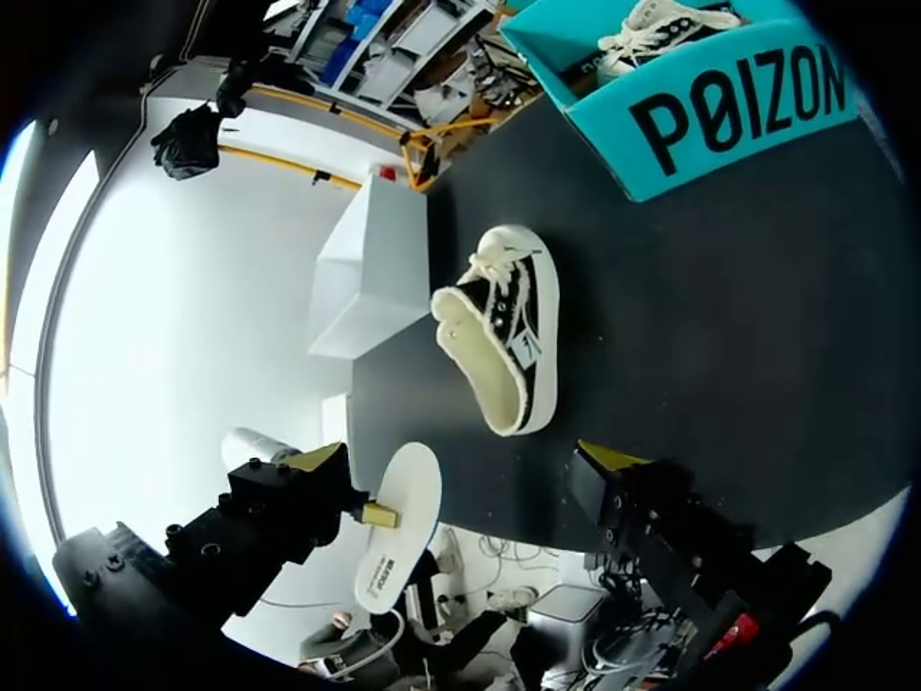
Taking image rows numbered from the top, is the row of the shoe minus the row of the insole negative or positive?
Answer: Negative
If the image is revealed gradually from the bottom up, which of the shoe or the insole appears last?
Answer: The shoe
